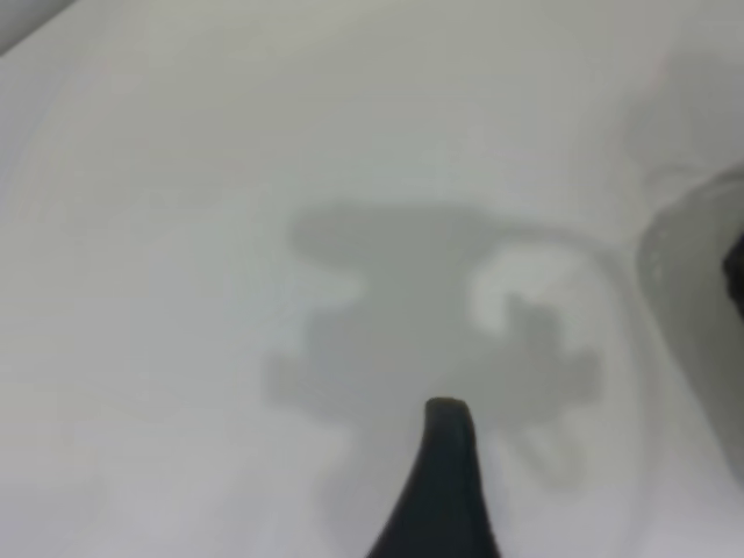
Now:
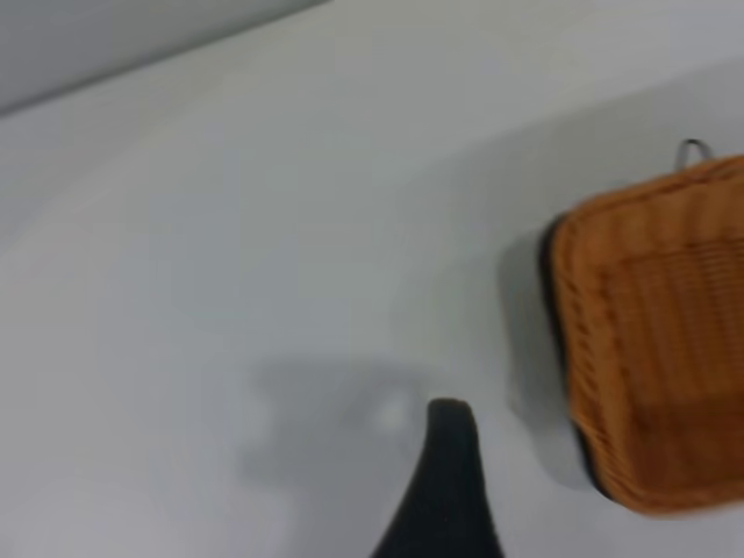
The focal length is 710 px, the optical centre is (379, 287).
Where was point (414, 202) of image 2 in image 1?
[465, 136]
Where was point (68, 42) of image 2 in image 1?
out of view
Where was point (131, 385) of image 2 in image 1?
[90, 543]
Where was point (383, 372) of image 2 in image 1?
[480, 438]
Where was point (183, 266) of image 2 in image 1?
[118, 334]
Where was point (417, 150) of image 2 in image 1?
[450, 41]
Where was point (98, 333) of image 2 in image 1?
[18, 471]
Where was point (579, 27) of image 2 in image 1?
out of view
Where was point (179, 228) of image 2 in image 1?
[97, 272]
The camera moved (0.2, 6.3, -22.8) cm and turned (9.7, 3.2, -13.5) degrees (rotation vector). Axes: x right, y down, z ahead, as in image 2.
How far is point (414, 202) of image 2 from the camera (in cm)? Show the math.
Match in image 1: (465, 136)
Lens distortion: small
Corrected for the turn = (465, 136) rotated by (-9.7, -3.2, 13.5) degrees = (442, 277)
Shift in y = 277 - 202 = 75 px
Pixels from centre = 277 - 287 = -10 px
Depth = (focal length * move down - pixels from centre * move ahead) / shift = (710 * 6.3 - (-10) * (-22.8)) / 75 = (4473 - 228) / 75 = 4245 / 75 = 56.6 cm
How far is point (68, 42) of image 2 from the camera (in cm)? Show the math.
Match in image 1: out of view, so can't triangulate
Estimated depth ~ 55.6 cm
